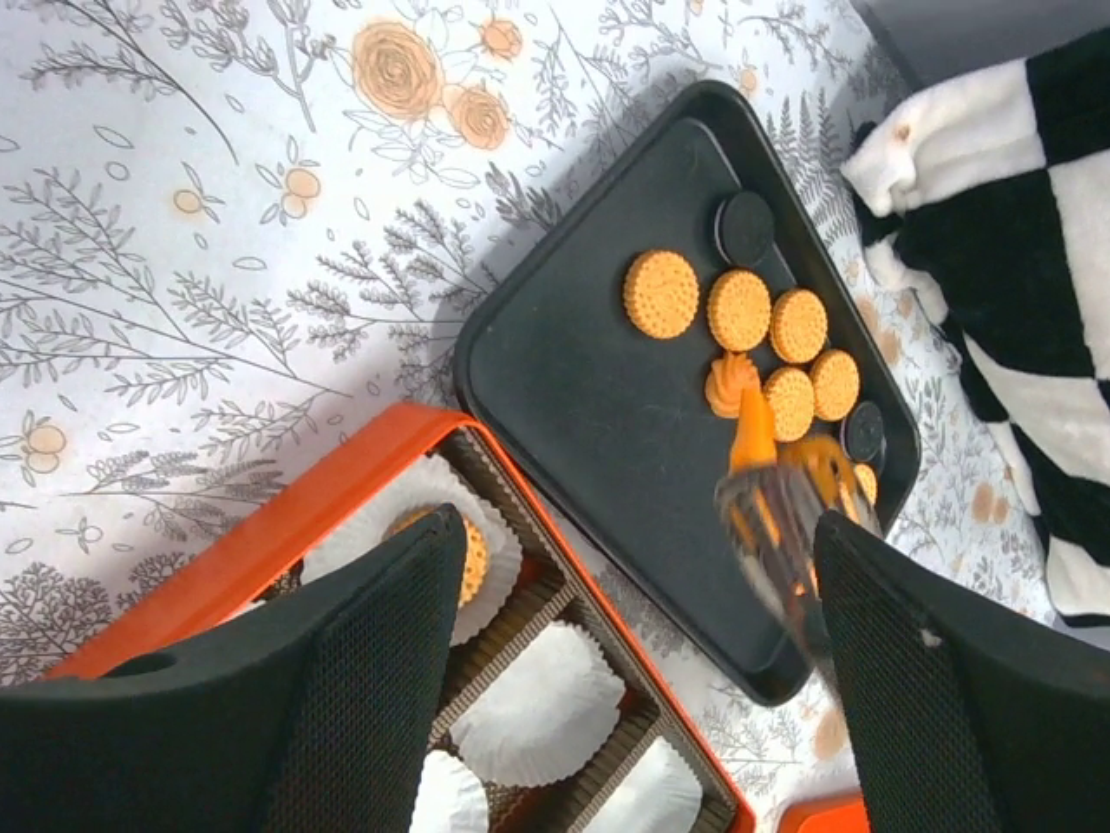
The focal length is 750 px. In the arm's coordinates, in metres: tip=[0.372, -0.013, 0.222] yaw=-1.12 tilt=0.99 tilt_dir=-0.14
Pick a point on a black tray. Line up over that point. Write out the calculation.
Black tray: pixel (585, 391)
Going straight down, the gripper lands at: (315, 427)
Gap right in the image ≈ 0.137 m
Gap up in the image ≈ 0.010 m
Image right, in the arm's axes = (cos(yaw), sin(yaw)) = (cos(-1.12), sin(-1.12)) = (0.436, -0.900)
Image up, in the arm's axes = (-sin(yaw), cos(yaw)) = (0.900, 0.436)
Move = gap right * image right + gap up * image up = 0.137 * (0.436, -0.900) + 0.010 * (0.900, 0.436) = (0.069, -0.119) m
Goal = tip + move = (0.372, -0.013) + (0.069, -0.119) = (0.441, -0.132) m
Distance to move = sqrt(0.069^2 + (-0.119)^2) = 0.138 m
Lined up to begin with (within 0.02 m)? 0.138 >= 0.02, so no
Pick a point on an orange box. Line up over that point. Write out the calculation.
Orange box: pixel (212, 589)
Going straight down, the gripper lands at: (315, 427)
Gap right in the image ≈ -0.047 m
Gap up in the image ≈ -0.051 m
Image right, in the arm's axes = (cos(yaw), sin(yaw)) = (cos(-1.12), sin(-1.12)) = (0.436, -0.900)
Image up, in the arm's axes = (-sin(yaw), cos(yaw)) = (0.900, 0.436)
Move = gap right * image right + gap up * image up = -0.047 * (0.436, -0.900) + (-0.051) * (0.900, 0.436) = (-0.066, 0.020) m
Goal = tip + move = (0.372, -0.013) + (-0.066, 0.020) = (0.306, 0.007) m
Distance to move = sqrt((-0.066)^2 + 0.020^2) = 0.069 m
Lined up to begin with (within 0.02 m)? 0.069 >= 0.02, so no
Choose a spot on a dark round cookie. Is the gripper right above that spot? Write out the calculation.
Dark round cookie: pixel (743, 216)
Going straight down, the gripper lands at: (315, 427)
Gap right in the image ≈ 0.239 m
Gap up in the image ≈ 0.110 m
Image right, in the arm's axes = (cos(yaw), sin(yaw)) = (cos(-1.12), sin(-1.12)) = (0.436, -0.900)
Image up, in the arm's axes = (-sin(yaw), cos(yaw)) = (0.900, 0.436)
Move = gap right * image right + gap up * image up = 0.239 * (0.436, -0.900) + 0.110 * (0.900, 0.436) = (0.203, -0.167) m
Goal = tip + move = (0.372, -0.013) + (0.203, -0.167) = (0.575, -0.180) m
Distance to move = sqrt(0.203^2 + (-0.167)^2) = 0.263 m
Lined up (within 0.02 m)? 0.263 >= 0.02, so no
